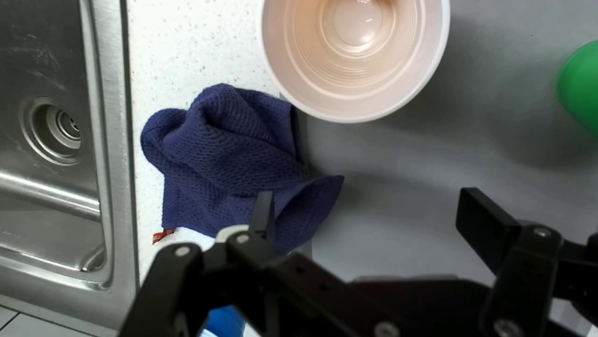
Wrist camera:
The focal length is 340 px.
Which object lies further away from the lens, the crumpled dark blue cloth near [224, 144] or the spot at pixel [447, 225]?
spot at pixel [447, 225]

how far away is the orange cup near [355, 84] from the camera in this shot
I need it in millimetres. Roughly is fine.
226

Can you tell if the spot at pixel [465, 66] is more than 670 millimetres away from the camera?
No.

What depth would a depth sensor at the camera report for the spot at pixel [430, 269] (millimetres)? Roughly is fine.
364

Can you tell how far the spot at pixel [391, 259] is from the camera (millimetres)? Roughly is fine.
367

